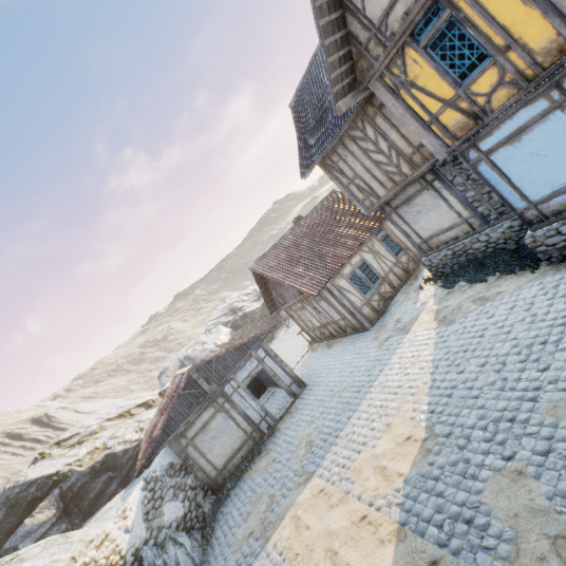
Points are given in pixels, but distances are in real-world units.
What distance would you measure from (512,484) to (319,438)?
6628mm

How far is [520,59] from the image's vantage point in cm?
708

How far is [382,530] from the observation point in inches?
270

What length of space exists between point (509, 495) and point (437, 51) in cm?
908

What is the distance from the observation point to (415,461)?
7579 mm

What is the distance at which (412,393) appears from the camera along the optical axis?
958 cm

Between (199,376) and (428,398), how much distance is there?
9.22 m

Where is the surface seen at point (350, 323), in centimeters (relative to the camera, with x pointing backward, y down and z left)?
(-1659, 193, -320)

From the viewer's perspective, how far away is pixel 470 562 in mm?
5278

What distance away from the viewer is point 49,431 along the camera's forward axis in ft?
150

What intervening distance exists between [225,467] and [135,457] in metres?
11.5

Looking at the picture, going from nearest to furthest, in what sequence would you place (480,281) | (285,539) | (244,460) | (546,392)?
(546,392)
(285,539)
(480,281)
(244,460)

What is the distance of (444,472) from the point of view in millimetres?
6829

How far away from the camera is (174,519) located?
12.1m

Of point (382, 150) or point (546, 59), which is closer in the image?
point (546, 59)

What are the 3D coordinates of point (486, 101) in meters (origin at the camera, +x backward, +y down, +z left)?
(-7.97, -4.28, -4.77)

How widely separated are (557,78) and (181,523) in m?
16.4

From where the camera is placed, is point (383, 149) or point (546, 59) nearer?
point (546, 59)

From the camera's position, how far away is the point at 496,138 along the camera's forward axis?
27.2 feet

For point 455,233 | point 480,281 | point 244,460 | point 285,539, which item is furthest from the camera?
point 244,460

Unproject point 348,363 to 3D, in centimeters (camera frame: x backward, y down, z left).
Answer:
(-1459, 338, -275)

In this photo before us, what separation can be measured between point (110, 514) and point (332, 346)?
13.0 metres

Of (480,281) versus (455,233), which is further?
(455,233)
